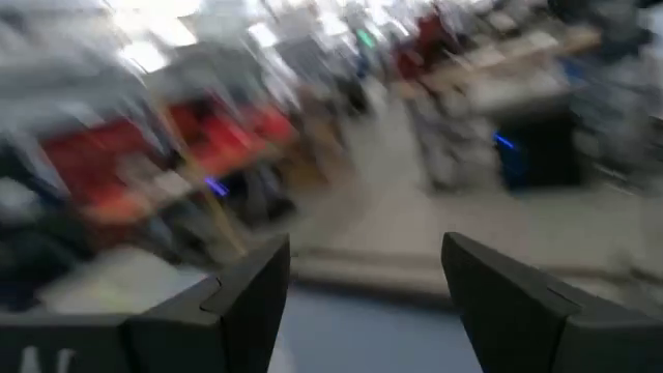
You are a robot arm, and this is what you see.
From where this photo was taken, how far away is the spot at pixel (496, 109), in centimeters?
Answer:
210.2 centimeters.
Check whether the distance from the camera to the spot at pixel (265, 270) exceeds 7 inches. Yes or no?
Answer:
No.
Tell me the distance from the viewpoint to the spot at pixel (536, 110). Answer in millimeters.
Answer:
1925 millimeters.
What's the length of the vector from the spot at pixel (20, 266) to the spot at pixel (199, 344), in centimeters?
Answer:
413.3 centimeters.
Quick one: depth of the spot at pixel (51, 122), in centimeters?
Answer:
331.0 centimeters.
